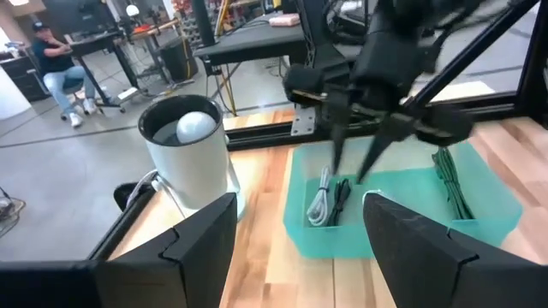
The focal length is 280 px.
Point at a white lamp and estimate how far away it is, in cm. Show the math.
Location: (181, 129)
Endpoints: (157, 170), (227, 151)
Span in the image = sqrt((227 - 157)^2 + (170 - 151)^2) = 73 px
Physical span: about 12.0 cm
Depth = focal length * physical span / span in the image = 280 * 12.0 / 73 = 46.0 cm
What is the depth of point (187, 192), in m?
0.477
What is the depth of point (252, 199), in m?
0.641
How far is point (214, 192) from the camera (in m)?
0.494
